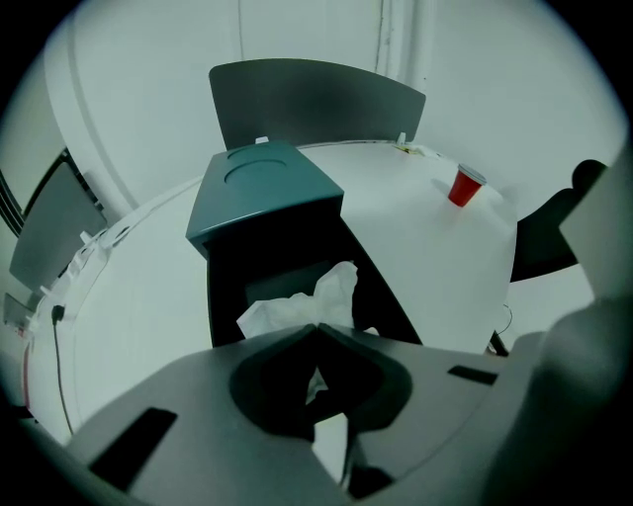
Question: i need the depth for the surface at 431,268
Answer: 16.9 centimetres

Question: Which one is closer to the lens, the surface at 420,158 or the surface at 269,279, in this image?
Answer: the surface at 269,279

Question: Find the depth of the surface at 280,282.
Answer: 17.0 centimetres

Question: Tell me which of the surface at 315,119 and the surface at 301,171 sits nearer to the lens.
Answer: the surface at 301,171

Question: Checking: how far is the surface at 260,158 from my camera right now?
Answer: 19.4 centimetres

